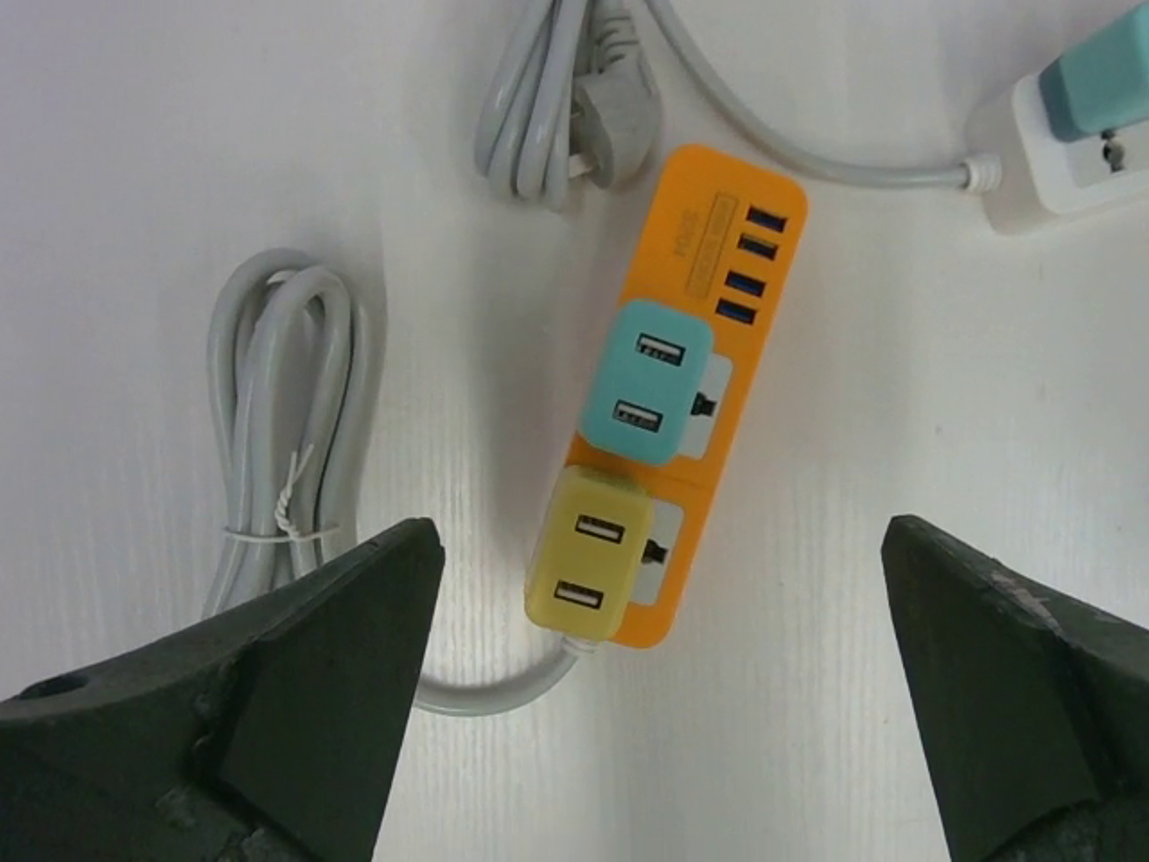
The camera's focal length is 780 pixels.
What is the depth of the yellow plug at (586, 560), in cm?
20.2
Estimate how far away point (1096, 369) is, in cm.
29.4
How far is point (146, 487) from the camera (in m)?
0.257
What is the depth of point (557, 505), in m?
0.201
